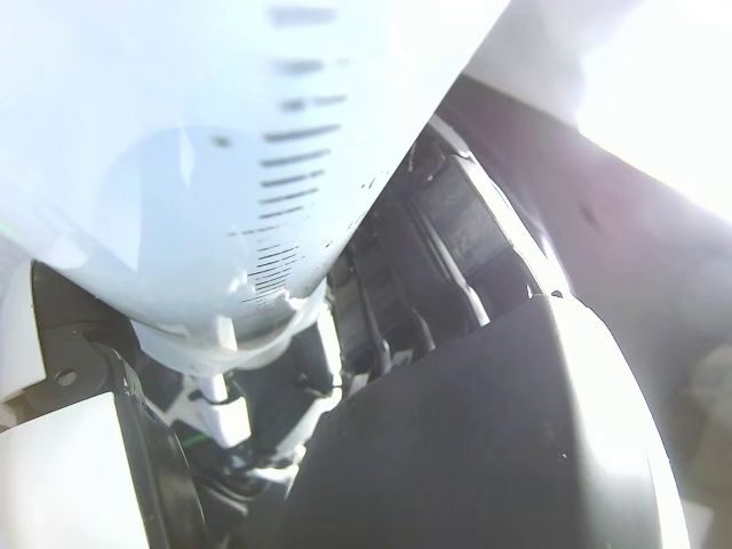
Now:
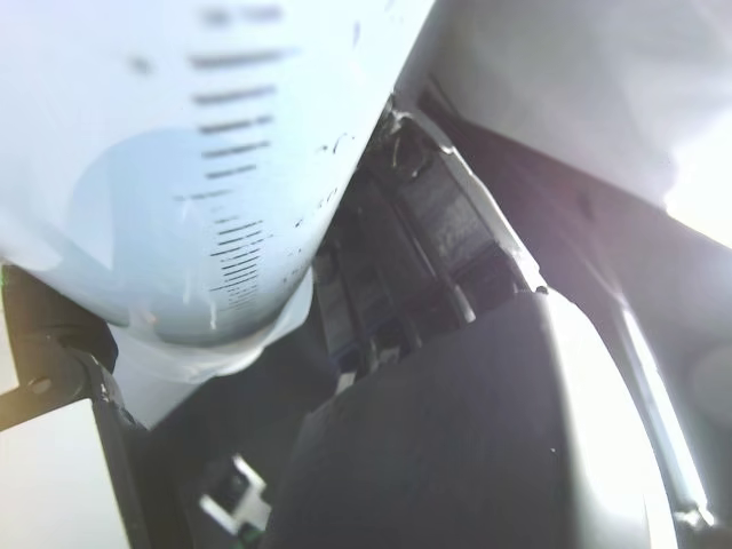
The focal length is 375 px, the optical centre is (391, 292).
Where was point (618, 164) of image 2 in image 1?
[538, 81]
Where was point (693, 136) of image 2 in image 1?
[607, 45]
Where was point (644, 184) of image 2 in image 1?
[563, 103]
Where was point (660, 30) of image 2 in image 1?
out of view
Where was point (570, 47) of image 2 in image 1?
out of view
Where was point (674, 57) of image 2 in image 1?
out of view
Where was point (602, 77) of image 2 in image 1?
out of view
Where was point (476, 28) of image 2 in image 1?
out of view
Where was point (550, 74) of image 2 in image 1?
out of view
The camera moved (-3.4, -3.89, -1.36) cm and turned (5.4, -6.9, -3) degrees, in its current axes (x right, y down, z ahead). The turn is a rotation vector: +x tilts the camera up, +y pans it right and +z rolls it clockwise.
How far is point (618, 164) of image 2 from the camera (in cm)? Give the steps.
Same point in image 1: (538, 81)
Lens distortion: small
With the camera's turn undone = (538, 81) rotated by (-5.4, 6.9, 3) degrees = (595, 124)
Disparity in y = 124 - 164 = -40 px
Pixels from centre = 124 - 292 = -168 px
Depth = (focal length × move down - pixels from centre × move ahead) / disparity = (375 × (-3.89) - (-168) × (-1.36)) / (-40) = (-1458.75 - 228.48) / (-40) = -1687.23 / (-40) = 42.2 cm
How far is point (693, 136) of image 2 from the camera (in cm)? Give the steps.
Same point in image 1: (607, 45)
Lens distortion: small
With the camera's turn undone = (607, 45) rotated by (-5.4, 6.9, 3) degrees = (670, 88)
Disparity in y = 88 - 136 = -48 px
Pixels from centre = 88 - 292 = -204 px
Depth = (focal length × move down - pixels from centre × move ahead) / disparity = (375 × (-3.89) - (-204) × (-1.36)) / (-48) = (-1458.75 - 277.44) / (-48) = -1736.19 / (-48) = 36.2 cm
